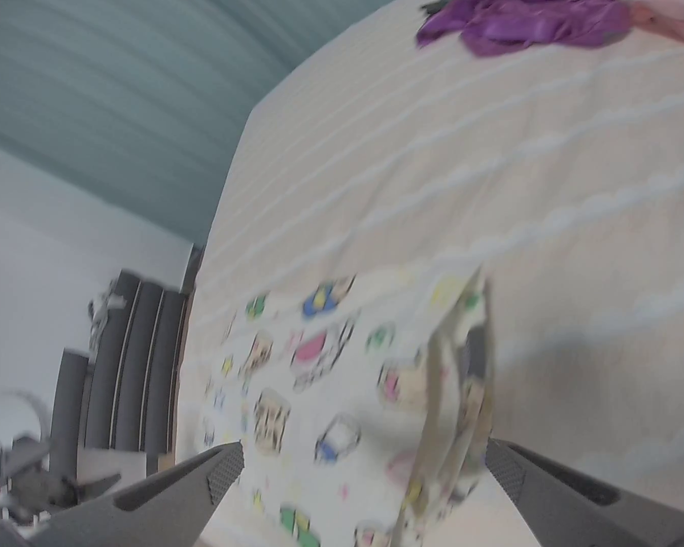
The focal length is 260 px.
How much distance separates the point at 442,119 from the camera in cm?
25.9

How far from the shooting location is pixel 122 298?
1453mm

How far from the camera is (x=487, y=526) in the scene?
0.295 feet

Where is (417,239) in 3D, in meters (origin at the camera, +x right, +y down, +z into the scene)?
(0.061, -0.028, 0.211)

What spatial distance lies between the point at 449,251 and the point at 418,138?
0.505ft

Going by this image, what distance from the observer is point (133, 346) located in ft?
4.541

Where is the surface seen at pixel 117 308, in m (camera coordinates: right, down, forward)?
(-1.466, 0.173, 1.412)

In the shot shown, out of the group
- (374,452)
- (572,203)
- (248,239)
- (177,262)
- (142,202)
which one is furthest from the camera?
(177,262)

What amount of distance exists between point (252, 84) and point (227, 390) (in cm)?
157.1

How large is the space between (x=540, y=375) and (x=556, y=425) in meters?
0.029

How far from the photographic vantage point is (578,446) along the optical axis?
0.277 ft

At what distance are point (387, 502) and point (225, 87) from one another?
173.0 cm

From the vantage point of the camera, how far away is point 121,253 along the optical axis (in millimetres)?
1552

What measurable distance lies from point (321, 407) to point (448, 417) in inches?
3.00

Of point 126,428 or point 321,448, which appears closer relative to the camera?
point 321,448

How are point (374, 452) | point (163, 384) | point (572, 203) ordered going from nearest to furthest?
point (374, 452), point (572, 203), point (163, 384)

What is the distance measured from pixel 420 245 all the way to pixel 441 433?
0.141 meters

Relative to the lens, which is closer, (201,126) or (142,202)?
(201,126)

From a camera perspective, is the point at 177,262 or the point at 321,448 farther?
the point at 177,262

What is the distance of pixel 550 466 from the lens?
0.161 feet

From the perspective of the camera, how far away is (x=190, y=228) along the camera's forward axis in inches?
79.02

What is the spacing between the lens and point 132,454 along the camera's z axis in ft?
3.769

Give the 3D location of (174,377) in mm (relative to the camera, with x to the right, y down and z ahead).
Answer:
(-1134, 650, 1500)
